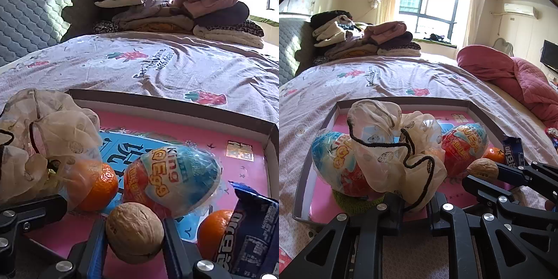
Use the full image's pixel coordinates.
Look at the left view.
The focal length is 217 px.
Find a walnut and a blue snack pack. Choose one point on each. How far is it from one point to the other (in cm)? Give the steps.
Walnut: at (134, 232), depth ≈ 9.9 cm
Blue snack pack: at (261, 240), depth ≈ 8.3 cm
Difference across the image ≈ 5.8 cm
Depth difference = 9.9 - 8.3 = 1.6 cm
Straight-line distance = √(difference across the image² + depth difference²) = √(5.8² + 1.6²) = 6.0 cm
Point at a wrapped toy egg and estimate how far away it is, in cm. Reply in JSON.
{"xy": [173, 179], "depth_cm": 12.8}
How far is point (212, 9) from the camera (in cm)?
80.3
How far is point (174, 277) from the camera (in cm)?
7.7
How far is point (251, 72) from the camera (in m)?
0.438
